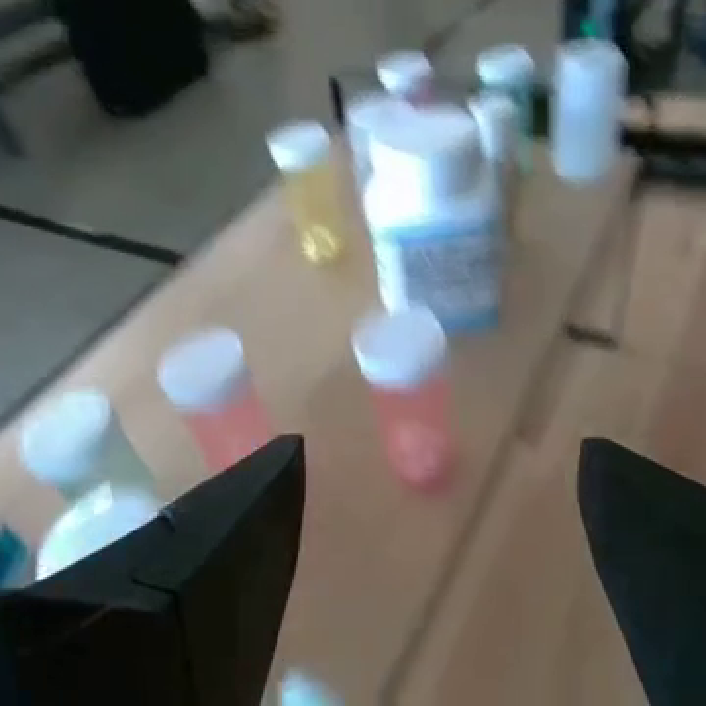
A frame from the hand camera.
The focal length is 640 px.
Asked which side of the white cap near [399, 336] the pink bottle near [202, 371] is on, which answer would be the truth, right or left?
Options: right | left
-> left
Suppose the white cap near [399, 336] and the pink bottle near [202, 371] trade spots. Would the white cap near [399, 336] then be the one farther left in the image?
Options: no | yes
-> yes
